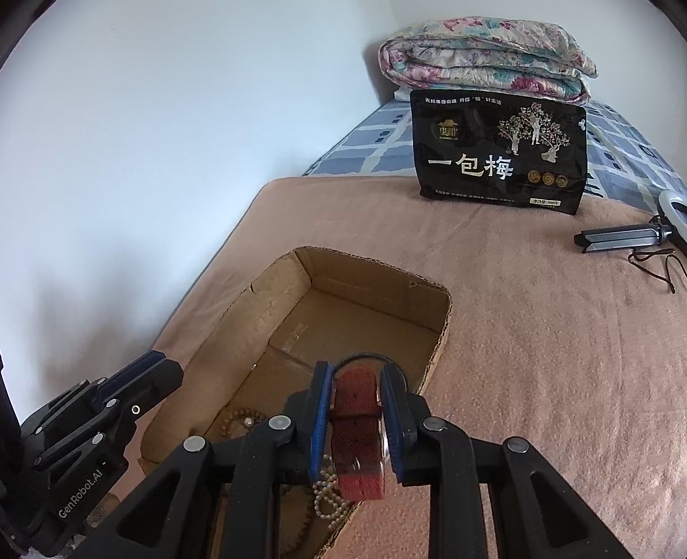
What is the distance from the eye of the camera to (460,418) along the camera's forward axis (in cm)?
18.4

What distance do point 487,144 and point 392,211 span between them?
161 millimetres

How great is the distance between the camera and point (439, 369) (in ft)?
0.713

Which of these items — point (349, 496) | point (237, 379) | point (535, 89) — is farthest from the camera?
point (535, 89)

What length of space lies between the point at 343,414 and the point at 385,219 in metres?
0.308

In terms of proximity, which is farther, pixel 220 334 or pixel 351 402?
pixel 220 334

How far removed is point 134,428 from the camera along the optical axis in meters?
0.098

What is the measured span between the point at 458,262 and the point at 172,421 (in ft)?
1.081

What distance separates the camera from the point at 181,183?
14.31 inches

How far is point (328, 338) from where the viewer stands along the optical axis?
26.2 centimetres

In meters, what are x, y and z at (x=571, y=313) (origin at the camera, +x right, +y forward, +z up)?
(0.221, 0.205, -0.029)

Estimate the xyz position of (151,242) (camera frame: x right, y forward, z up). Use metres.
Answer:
(-0.278, 0.337, 0.057)

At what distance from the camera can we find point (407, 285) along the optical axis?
221 millimetres

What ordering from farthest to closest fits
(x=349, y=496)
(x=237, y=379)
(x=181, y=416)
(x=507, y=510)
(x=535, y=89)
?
1. (x=535, y=89)
2. (x=237, y=379)
3. (x=181, y=416)
4. (x=349, y=496)
5. (x=507, y=510)

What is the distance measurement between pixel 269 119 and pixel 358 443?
574mm

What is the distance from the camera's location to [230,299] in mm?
349

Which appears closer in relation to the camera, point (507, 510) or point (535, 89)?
point (507, 510)

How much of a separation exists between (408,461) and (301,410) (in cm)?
3.9

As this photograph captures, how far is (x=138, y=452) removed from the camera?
8.85 inches

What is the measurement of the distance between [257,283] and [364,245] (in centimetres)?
14.4

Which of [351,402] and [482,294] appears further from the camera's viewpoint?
[482,294]

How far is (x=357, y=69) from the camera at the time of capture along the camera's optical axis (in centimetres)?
72.0

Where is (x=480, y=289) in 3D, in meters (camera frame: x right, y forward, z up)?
(0.137, 0.256, -0.009)
